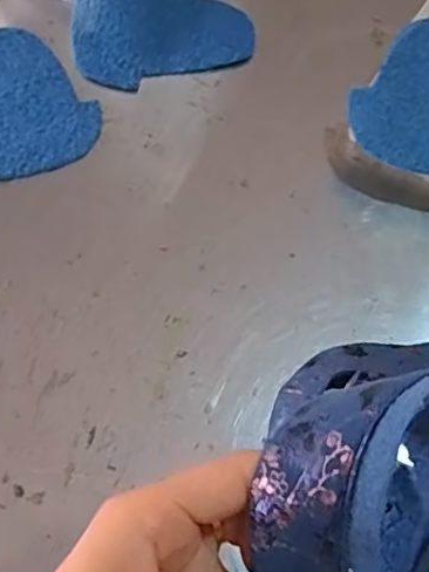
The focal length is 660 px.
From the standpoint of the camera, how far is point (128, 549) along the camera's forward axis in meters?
0.188

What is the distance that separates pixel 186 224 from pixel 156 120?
10.8cm

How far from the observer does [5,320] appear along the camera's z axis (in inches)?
18.03

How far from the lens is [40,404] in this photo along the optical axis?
42.9 cm

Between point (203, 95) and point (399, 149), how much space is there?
0.174m

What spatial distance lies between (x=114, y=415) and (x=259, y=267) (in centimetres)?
14.7

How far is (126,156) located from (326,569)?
0.399 m

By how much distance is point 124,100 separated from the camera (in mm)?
558

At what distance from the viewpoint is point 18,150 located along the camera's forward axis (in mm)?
526

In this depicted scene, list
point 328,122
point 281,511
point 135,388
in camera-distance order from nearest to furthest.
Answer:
point 281,511 → point 135,388 → point 328,122

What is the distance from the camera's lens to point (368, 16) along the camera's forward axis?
2.029 feet

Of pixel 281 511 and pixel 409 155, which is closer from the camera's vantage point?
pixel 281 511

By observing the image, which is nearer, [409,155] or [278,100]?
[409,155]

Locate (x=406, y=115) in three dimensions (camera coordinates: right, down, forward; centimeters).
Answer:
(14.4, -12.8, 49.4)

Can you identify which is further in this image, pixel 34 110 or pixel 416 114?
pixel 34 110

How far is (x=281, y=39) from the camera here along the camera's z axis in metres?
0.601

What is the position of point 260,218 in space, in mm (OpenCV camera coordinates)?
(35, -51, 499)

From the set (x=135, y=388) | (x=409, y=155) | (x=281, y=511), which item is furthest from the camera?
(x=409, y=155)

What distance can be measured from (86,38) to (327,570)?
0.512 m

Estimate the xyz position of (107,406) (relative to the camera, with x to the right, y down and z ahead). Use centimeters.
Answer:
(-6.9, 7.8, 43.0)

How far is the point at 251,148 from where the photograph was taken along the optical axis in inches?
20.97

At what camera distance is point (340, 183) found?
20.29 inches

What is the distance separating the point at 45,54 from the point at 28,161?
0.118 meters
